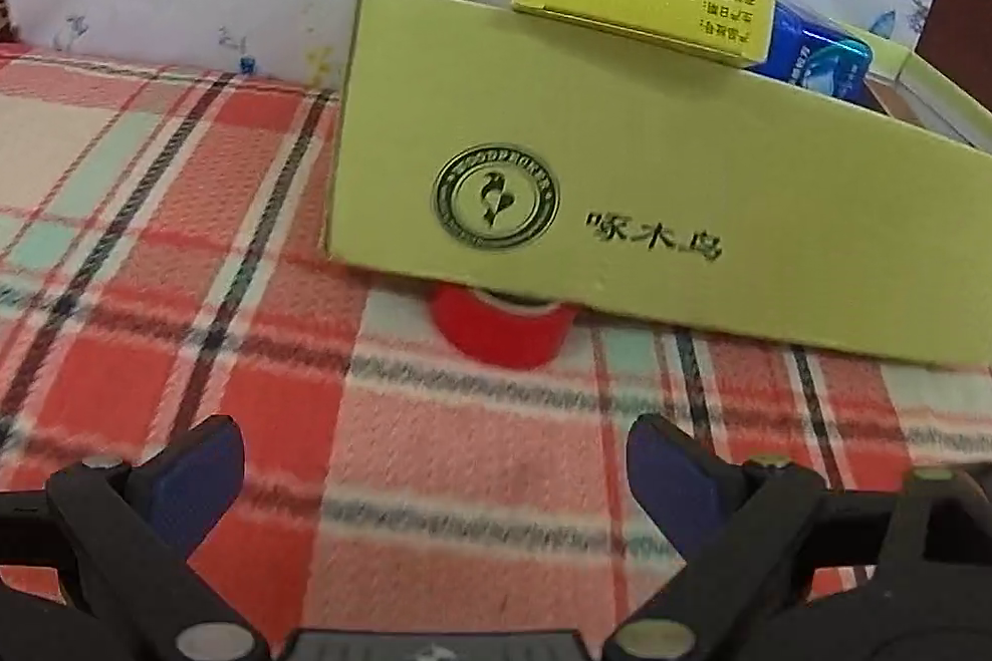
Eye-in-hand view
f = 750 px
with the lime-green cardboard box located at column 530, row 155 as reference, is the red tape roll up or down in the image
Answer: Down
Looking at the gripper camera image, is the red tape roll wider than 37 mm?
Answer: Nope
